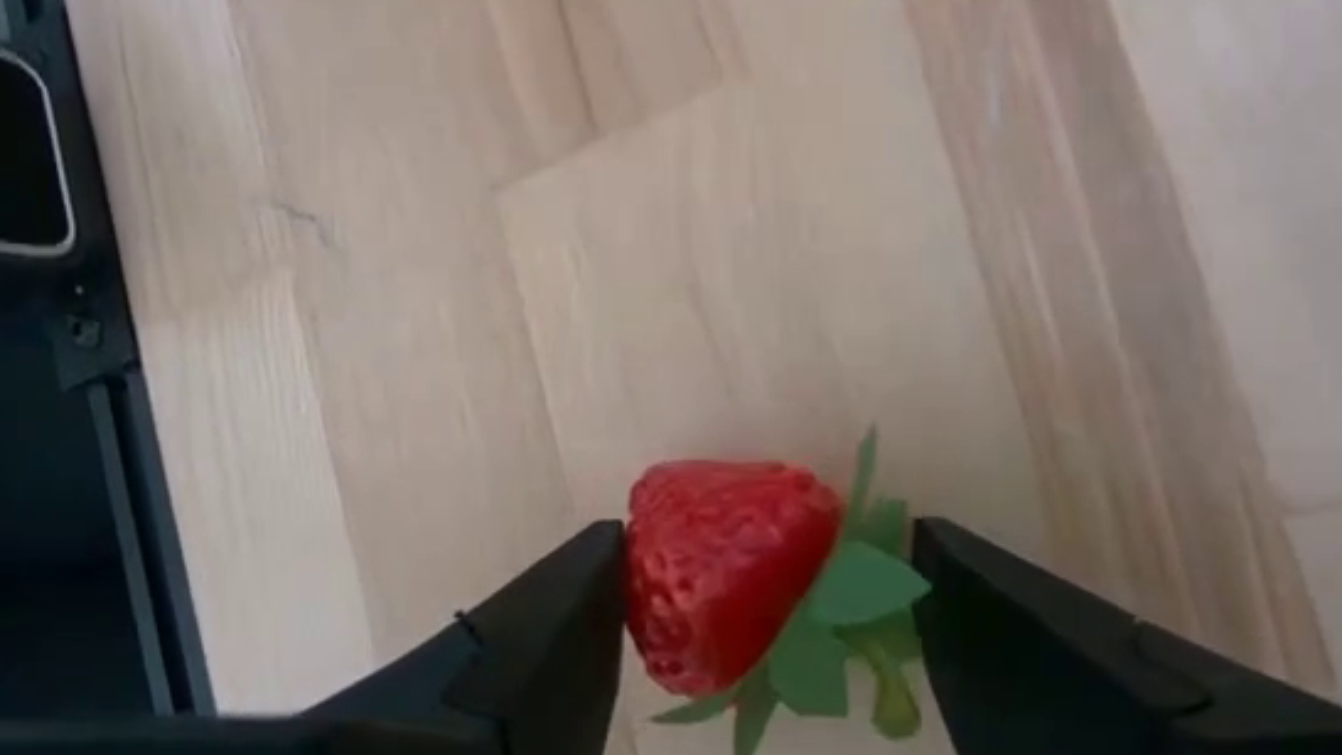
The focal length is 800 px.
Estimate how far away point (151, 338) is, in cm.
16.3
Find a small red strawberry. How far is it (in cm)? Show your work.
Position in the image: (731, 532)
Endpoints: (734, 463), (734, 682)
Size in the image = 682 - 463 = 219 px
True size ~ 2.7 cm
Distance = focal length * true size / size in the image = 800 * 2.7 / 219 = 9.9 cm
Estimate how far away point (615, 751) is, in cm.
12.7
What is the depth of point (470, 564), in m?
0.136
